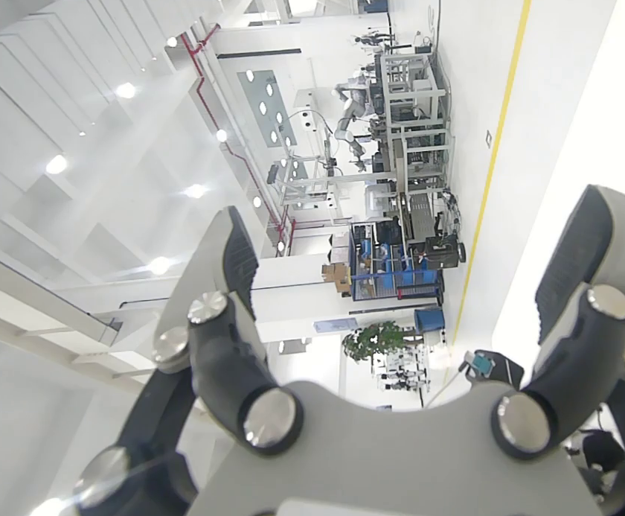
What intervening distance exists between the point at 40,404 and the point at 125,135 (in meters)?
3.40

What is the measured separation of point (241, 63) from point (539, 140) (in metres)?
7.32

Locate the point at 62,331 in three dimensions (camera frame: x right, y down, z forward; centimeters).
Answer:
(-264.7, 69.4, 486.6)

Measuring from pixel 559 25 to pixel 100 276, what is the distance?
613.4cm

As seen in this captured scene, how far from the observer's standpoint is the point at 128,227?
5.98 m

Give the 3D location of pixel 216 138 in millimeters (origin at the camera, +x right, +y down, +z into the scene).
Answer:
(-1912, -2522, 7220)

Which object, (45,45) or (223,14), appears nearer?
(45,45)

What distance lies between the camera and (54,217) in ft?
16.10

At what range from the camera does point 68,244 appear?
15.908 feet

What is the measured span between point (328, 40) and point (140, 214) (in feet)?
15.90

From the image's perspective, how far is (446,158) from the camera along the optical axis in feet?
13.55

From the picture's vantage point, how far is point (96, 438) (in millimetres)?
6057

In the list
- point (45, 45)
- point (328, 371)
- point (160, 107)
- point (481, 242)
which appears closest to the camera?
point (481, 242)

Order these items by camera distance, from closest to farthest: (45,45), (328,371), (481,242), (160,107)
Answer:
(481,242)
(45,45)
(160,107)
(328,371)

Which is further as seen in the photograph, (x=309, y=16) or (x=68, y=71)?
(x=309, y=16)

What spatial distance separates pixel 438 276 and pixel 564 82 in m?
4.92

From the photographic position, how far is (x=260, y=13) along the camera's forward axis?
6.87 metres

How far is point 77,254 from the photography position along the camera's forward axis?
5.49 meters

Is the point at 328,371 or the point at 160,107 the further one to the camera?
the point at 328,371

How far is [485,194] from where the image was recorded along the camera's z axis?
9.003 ft

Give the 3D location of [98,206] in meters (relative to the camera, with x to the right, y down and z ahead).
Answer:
(-2.604, -0.757, 5.042)

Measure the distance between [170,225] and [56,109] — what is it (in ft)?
9.34

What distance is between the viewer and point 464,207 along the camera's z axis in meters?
3.57
